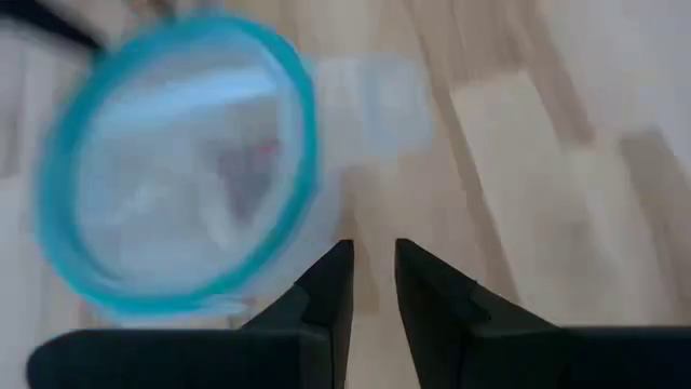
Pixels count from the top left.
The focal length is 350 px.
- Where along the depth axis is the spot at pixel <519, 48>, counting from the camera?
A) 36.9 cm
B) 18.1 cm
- B) 18.1 cm
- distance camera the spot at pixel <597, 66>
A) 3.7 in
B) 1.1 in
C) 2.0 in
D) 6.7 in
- D) 6.7 in
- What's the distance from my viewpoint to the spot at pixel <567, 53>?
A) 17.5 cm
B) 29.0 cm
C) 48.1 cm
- A) 17.5 cm
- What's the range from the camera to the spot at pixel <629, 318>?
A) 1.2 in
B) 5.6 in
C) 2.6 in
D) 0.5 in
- B) 5.6 in
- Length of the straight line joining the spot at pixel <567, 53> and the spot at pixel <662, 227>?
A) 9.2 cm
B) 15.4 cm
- A) 9.2 cm
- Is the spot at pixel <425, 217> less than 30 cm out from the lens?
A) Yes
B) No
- A) Yes
